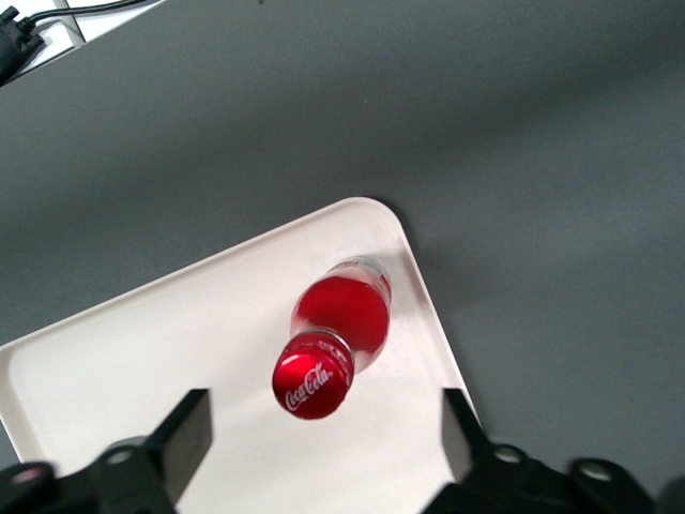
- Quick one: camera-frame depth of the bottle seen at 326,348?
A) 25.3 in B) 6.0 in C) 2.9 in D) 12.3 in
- B
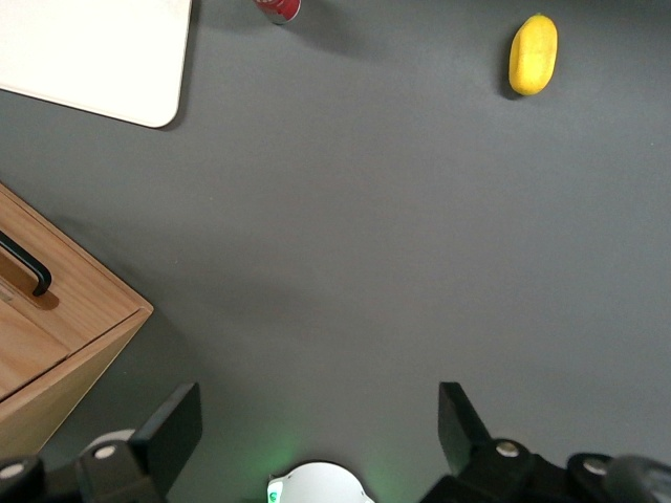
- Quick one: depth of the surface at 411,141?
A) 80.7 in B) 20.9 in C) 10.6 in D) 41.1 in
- B
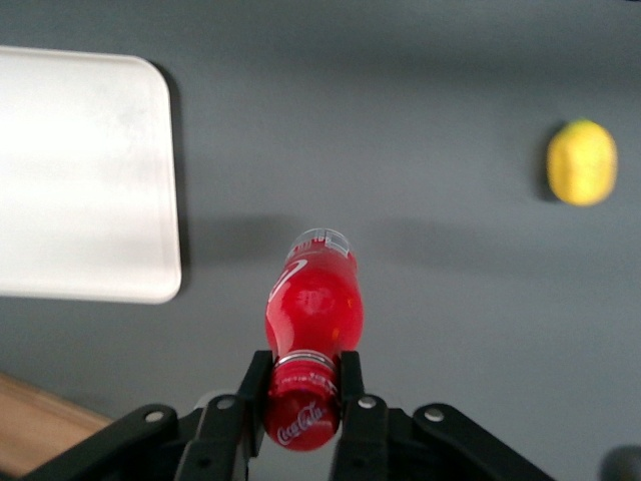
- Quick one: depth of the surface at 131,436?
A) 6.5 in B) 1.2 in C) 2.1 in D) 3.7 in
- D
